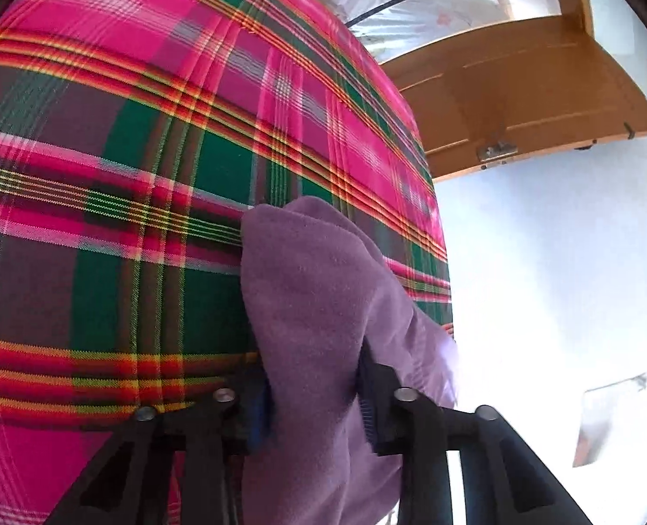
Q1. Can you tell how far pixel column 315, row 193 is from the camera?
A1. 19.4 cm or so.

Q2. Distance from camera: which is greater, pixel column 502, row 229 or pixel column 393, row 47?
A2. Pixel column 393, row 47.

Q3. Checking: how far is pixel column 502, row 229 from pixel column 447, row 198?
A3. Just about 33.2 cm.

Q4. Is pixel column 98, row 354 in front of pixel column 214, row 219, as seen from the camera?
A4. yes

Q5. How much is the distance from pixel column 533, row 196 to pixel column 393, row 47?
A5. About 125.6 cm apart.

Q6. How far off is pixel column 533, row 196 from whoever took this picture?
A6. It's about 96.1 cm away.

